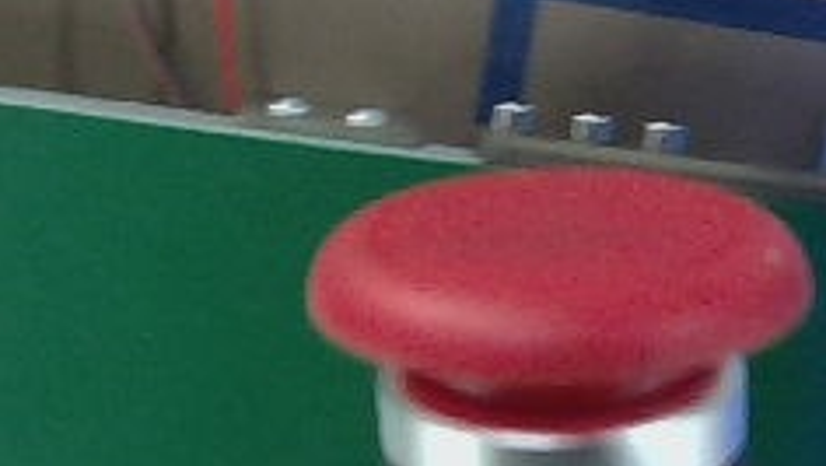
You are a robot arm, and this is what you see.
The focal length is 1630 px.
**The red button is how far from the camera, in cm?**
13.1 cm

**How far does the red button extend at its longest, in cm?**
4.3 cm

